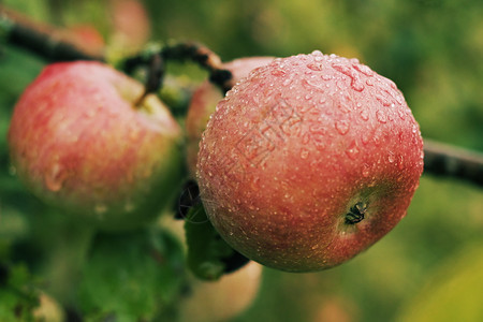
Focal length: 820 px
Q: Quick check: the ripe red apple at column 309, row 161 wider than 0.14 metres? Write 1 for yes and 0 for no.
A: 0
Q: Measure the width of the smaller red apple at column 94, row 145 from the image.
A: 0.068 metres
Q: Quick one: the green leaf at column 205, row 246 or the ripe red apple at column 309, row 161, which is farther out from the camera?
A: the green leaf
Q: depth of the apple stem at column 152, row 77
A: 0.324 metres
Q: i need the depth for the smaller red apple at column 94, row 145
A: 0.305 metres
